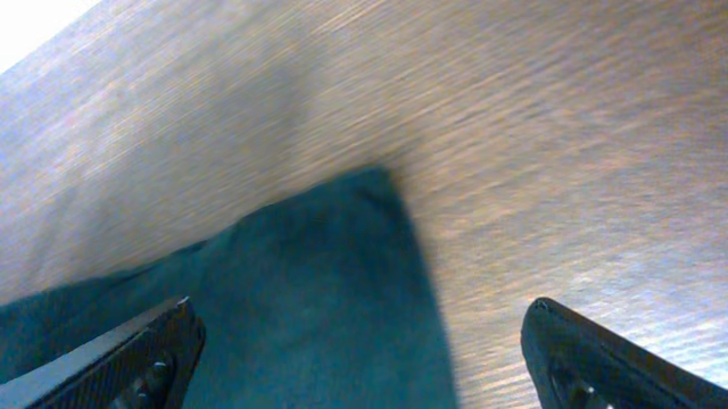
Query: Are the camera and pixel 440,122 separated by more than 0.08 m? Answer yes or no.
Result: yes
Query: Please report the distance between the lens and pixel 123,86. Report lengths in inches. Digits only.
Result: 10.7
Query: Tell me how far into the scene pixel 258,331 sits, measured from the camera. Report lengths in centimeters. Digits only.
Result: 20.0
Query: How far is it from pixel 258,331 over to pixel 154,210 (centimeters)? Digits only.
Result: 11.1
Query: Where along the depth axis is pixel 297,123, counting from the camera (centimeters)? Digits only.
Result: 21.8
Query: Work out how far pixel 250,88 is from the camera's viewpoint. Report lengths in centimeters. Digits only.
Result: 23.3
